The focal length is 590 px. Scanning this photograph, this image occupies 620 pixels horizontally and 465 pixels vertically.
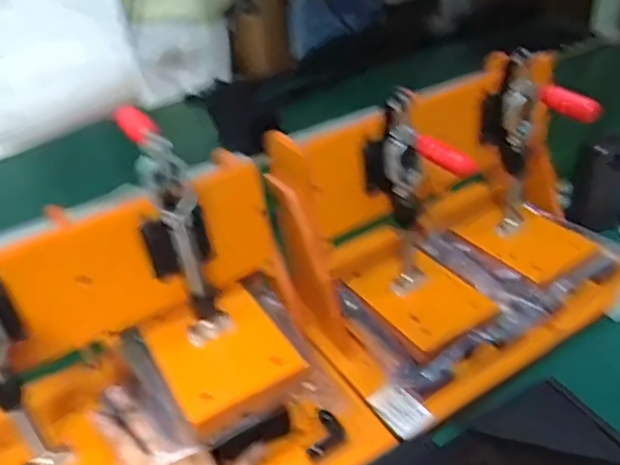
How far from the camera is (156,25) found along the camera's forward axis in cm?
201.9

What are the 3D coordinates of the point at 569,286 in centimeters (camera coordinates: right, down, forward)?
(28.5, 6.0, 63.6)

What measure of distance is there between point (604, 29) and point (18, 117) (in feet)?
4.266

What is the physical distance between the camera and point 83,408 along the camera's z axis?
0.578 meters

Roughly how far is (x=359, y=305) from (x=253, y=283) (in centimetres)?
11.7

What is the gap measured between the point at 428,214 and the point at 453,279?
107mm

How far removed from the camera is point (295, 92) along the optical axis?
4.258 ft

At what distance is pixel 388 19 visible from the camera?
1.101 meters

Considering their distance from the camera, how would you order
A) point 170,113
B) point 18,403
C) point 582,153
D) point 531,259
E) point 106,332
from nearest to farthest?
point 18,403 < point 106,332 < point 531,259 < point 582,153 < point 170,113

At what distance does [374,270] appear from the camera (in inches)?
25.43

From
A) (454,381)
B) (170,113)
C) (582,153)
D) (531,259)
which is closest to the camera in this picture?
(454,381)

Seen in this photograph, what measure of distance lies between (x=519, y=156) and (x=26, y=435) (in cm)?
54.1

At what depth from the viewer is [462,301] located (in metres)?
0.614

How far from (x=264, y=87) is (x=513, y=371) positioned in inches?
36.36

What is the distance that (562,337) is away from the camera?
62.4 cm

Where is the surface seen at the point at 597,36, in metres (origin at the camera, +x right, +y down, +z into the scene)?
(0.686, -0.469, 1.371)

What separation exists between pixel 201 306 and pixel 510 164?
14.81 inches

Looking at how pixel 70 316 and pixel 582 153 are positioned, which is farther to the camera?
pixel 582 153

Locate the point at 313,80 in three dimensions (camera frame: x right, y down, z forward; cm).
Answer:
(0.7, -33.0, 126.5)

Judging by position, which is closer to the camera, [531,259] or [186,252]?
[186,252]

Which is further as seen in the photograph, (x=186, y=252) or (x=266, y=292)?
(x=266, y=292)

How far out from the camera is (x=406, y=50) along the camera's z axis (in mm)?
1140

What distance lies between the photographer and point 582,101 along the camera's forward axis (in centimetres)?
53.6
